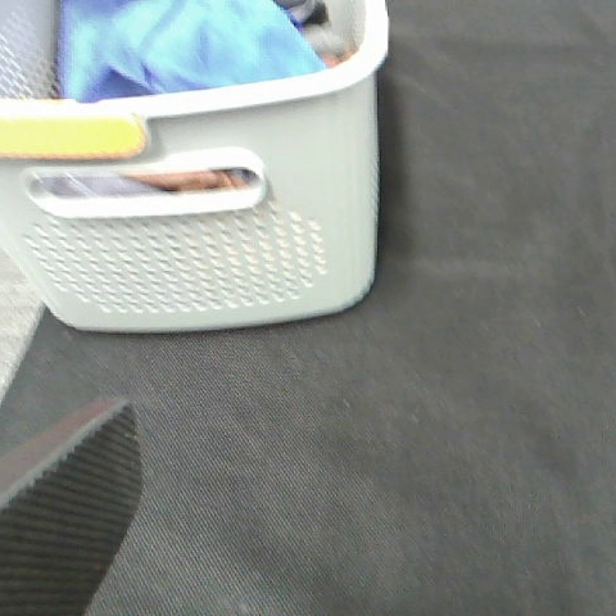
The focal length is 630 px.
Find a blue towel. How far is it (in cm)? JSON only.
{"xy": [122, 48], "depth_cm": 51.9}
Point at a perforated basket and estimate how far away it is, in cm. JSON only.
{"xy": [282, 249], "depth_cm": 38.9}
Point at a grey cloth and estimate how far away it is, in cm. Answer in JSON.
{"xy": [416, 452], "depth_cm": 38.7}
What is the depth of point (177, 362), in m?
0.431
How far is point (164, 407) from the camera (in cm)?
40.9
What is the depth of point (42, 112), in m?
0.292
